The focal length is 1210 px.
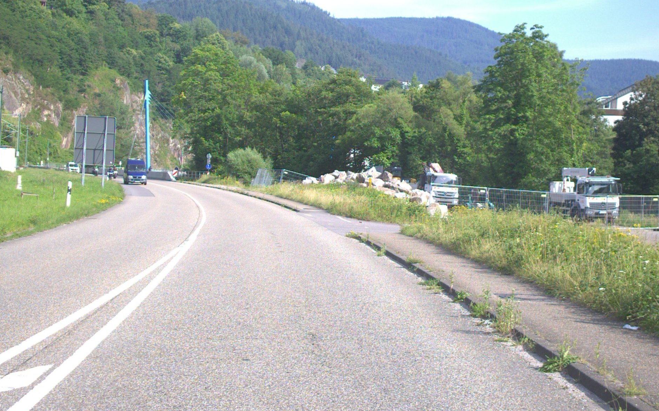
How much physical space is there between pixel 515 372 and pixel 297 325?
360cm

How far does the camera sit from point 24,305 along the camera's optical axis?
1455cm

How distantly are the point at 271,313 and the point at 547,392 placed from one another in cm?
560

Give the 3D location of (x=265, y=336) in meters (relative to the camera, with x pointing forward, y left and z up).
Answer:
(12.06, 0.64, -1.30)

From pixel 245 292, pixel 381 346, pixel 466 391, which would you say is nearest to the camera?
pixel 466 391

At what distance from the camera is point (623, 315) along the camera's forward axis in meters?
13.1

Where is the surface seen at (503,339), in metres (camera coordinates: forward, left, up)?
(11.91, -1.72, -1.31)

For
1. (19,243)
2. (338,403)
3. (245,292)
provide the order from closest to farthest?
1. (338,403)
2. (245,292)
3. (19,243)

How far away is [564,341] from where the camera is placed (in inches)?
441

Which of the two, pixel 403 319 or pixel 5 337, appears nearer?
pixel 5 337

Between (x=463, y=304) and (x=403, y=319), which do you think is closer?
(x=403, y=319)

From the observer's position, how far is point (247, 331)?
1248 centimetres

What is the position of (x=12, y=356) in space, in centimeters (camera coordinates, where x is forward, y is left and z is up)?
(1056, 277, -131)

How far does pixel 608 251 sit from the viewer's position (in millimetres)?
17742

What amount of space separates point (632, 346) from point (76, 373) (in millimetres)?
5047

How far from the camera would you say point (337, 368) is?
1003cm

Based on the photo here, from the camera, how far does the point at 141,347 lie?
11.2 meters

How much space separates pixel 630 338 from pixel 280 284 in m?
7.15

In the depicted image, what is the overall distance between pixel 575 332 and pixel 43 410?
19.2 feet

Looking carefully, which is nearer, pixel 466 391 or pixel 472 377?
pixel 466 391

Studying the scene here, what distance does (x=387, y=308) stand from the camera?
588 inches

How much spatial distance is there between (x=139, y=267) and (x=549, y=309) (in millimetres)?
8755

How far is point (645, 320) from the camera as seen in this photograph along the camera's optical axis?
39.8 feet
